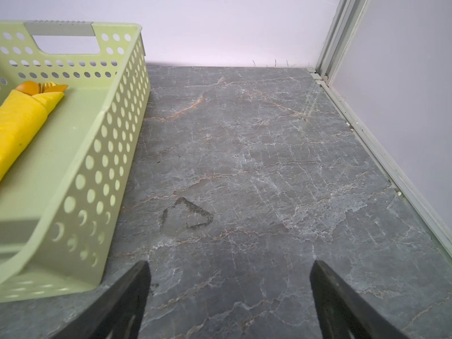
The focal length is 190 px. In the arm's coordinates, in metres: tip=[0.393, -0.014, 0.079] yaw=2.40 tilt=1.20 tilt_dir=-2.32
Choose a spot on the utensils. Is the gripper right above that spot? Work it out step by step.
Utensils: at (41, 87)
Where the gripper would land: (224, 297)
Error right in the image ≈ -0.258 m
Error up in the image ≈ 0.224 m
Image right, in the arm's axes = (cos(yaw), sin(yaw)) = (cos(2.40), sin(2.40)) = (-0.737, 0.675)
Image up, in the arm's axes = (-sin(yaw), cos(yaw)) = (-0.675, -0.737)
Move = error right × image right + error up × image up = -0.258 × (-0.737, 0.675) + 0.224 × (-0.675, -0.737) = (0.039, -0.339) m
Goal = tip + move = (0.393, -0.014) + (0.039, -0.339) = (0.432, -0.353) m
Distance to move = √(0.039² + (-0.339)²) = 0.341 m
Lined up (within 0.02 m)? 0.341 ≥ 0.02, so no
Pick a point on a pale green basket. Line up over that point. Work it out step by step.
Pale green basket: at (96, 152)
Where the gripper would land: (224, 297)
Error right in the image ≈ -0.093 m
Error up in the image ≈ 0.068 m
Image right, in the arm's axes = (cos(yaw), sin(yaw)) = (cos(2.40), sin(2.40)) = (-0.737, 0.675)
Image up, in the arm's axes = (-sin(yaw), cos(yaw)) = (-0.675, -0.737)
Move = error right × image right + error up × image up = -0.093 × (-0.737, 0.675) + 0.068 × (-0.675, -0.737) = (0.023, -0.113) m
Goal = tip + move = (0.393, -0.014) + (0.023, -0.113) = (0.416, -0.127) m
Distance to move = √(0.023² + (-0.113)²) = 0.115 m
Lined up before moving (within 0.02 m)? 0.115 ≥ 0.02, so no
